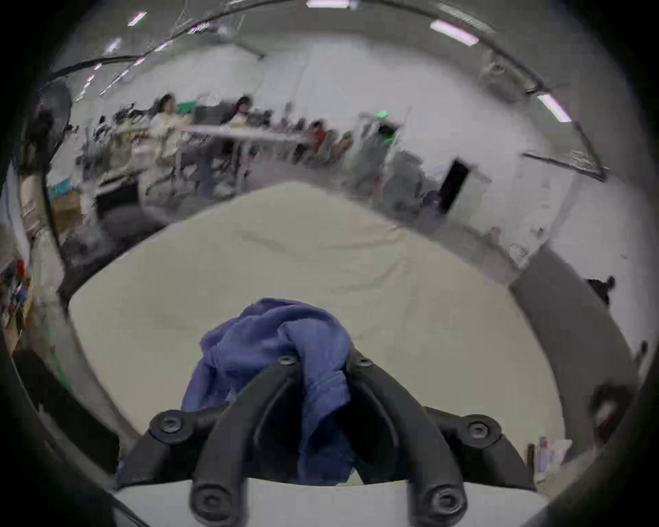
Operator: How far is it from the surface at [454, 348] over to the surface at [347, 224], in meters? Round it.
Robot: 0.77
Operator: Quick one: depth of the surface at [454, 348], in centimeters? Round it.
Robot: 53
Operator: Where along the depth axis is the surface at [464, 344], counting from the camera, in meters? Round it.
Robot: 0.56
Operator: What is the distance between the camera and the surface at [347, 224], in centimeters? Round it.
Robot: 102
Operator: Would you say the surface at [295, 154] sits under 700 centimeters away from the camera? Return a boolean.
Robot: true
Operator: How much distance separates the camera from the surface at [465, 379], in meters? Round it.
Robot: 0.43
